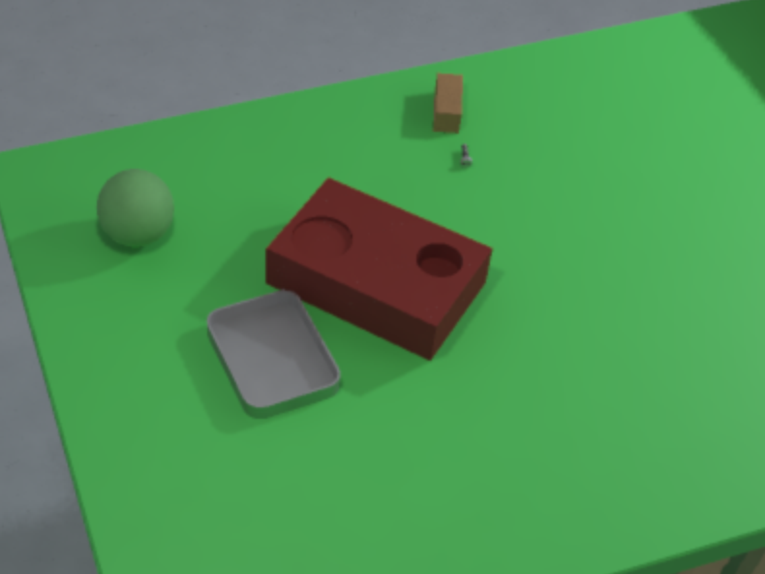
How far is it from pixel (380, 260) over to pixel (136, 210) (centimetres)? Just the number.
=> 20.8
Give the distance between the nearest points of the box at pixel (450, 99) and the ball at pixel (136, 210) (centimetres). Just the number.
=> 27.2
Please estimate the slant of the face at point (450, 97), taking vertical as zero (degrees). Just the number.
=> 90
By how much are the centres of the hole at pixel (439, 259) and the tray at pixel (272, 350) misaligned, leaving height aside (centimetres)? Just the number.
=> 15.5
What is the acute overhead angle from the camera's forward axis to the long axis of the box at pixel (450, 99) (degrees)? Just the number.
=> 2
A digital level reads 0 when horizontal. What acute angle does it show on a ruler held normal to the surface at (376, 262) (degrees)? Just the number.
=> 90
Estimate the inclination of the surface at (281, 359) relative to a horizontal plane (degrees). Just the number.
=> 0
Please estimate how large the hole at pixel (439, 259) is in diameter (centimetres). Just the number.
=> 3.9
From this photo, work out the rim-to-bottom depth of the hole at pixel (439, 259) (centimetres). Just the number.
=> 1.8
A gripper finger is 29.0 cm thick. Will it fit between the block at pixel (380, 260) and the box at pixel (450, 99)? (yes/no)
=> No
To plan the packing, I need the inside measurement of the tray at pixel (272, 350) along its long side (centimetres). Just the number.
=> 10.4
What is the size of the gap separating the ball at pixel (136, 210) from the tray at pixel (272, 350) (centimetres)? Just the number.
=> 9.0
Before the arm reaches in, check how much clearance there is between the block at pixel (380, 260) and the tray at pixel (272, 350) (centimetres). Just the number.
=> 0.8
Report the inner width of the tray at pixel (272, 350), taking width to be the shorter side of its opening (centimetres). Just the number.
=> 7.7
